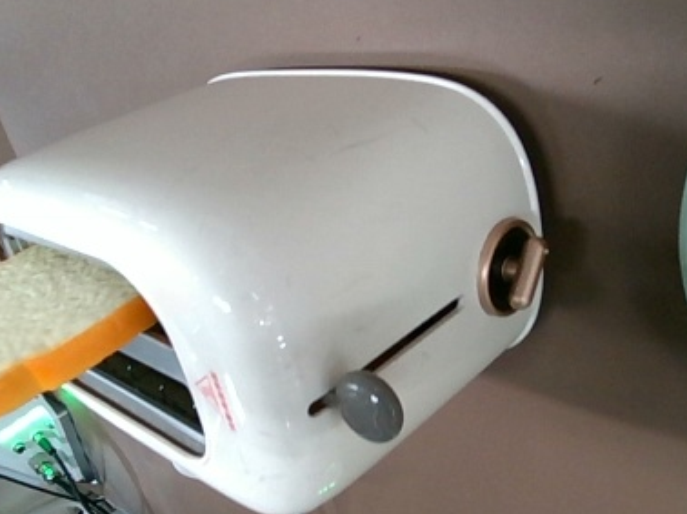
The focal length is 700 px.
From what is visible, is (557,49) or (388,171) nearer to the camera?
(388,171)

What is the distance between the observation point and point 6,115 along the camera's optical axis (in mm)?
687

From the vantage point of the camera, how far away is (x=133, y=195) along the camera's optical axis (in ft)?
0.776

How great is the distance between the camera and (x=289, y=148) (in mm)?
249

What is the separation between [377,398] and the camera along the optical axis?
0.655 ft

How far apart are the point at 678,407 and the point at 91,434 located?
91.5 cm

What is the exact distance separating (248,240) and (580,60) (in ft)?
0.479

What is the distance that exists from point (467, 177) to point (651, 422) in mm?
150

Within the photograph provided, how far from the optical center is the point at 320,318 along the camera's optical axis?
0.213 metres

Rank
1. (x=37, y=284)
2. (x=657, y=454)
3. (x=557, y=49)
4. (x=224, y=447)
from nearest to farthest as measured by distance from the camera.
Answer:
(x=224, y=447), (x=557, y=49), (x=37, y=284), (x=657, y=454)

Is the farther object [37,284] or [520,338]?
[520,338]

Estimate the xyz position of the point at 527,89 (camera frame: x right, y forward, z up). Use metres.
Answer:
(0.074, 0.285, 0.067)

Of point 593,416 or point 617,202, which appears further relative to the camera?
point 593,416

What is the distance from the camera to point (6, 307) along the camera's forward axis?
281mm

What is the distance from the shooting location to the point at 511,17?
0.910 feet

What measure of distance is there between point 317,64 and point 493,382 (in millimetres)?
190

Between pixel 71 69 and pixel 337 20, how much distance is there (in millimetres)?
296

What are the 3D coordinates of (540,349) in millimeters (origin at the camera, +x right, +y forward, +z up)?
(97, 338, -46)

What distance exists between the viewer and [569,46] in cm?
26.6

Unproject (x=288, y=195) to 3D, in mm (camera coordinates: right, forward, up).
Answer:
(-17, 225, 19)

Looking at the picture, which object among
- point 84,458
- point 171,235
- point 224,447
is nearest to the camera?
point 171,235

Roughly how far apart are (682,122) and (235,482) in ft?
0.672

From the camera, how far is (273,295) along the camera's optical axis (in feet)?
0.679
